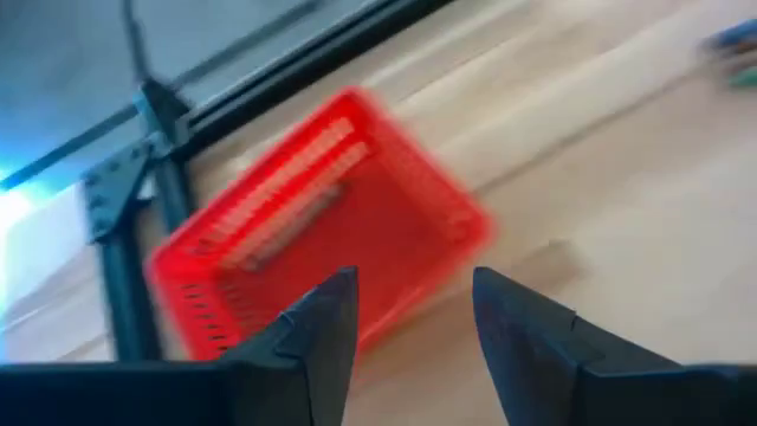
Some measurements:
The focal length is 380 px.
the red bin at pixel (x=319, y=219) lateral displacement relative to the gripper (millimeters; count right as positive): -51
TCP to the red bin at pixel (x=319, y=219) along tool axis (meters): 0.139
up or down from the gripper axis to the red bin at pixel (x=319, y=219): down
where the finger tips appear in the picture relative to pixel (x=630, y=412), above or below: above
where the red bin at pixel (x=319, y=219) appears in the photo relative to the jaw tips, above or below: above
